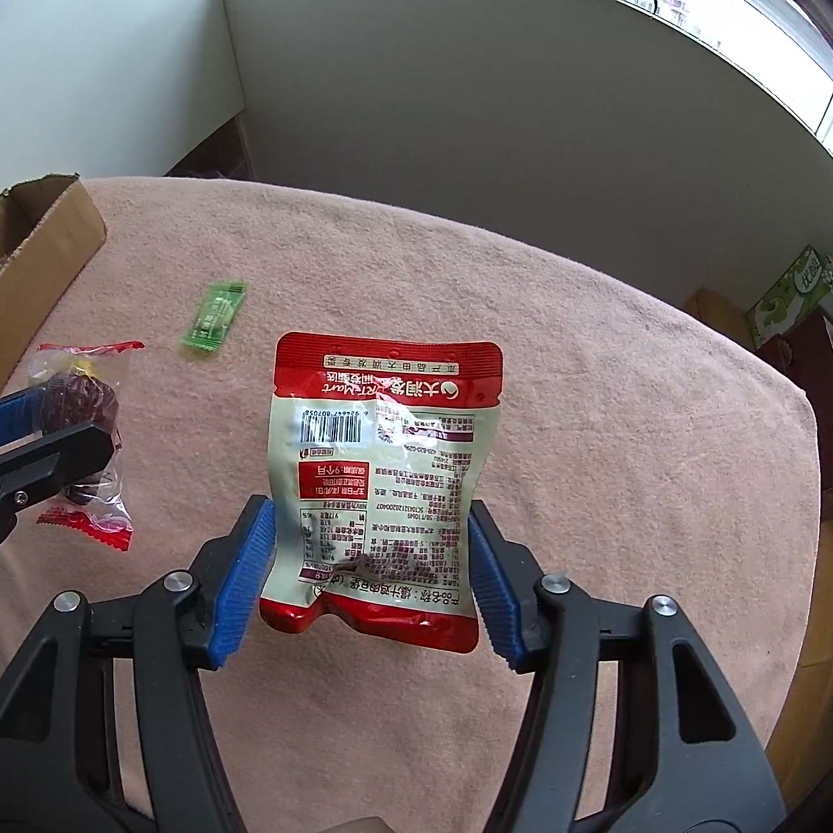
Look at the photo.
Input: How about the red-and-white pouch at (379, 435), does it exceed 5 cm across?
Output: yes
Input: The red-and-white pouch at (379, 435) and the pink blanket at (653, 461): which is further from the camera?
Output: the pink blanket
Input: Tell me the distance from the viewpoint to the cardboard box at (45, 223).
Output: around 18.4 cm
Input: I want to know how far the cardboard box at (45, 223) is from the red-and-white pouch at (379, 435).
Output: around 26.8 cm
